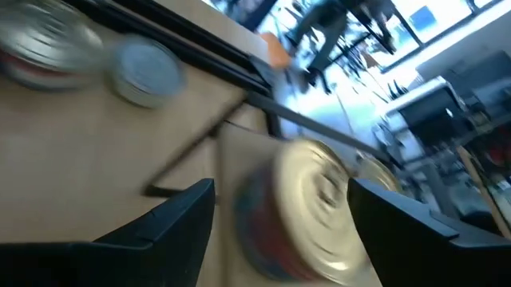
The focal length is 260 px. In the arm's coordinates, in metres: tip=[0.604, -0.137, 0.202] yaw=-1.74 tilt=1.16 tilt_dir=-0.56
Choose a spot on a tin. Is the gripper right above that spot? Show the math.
Tin: at (299, 210)
Going straight down, the gripper lands at: (122, 268)
Offset right in the picture ≈ 0.032 m
Offset up in the picture ≈ 0.004 m
Picture right, in the arm's axes = (cos(yaw), sin(yaw)) = (cos(-1.74), sin(-1.74)) = (-0.168, -0.986)
Picture up, in the arm's axes = (-sin(yaw), cos(yaw)) = (0.986, -0.168)
Move = offset right × picture right + offset up × picture up = 0.032 × (-0.168, -0.986) + 0.004 × (0.986, -0.168) = (-0.001, -0.032) m
New position = tip + move = (0.604, -0.137) + (-0.001, -0.032) = (0.603, -0.169) m
Distance to move = √((-0.001)² + (-0.032)²) = 0.032 m
Lined up (within 0.02 m)? 0.032 ≥ 0.02, so no
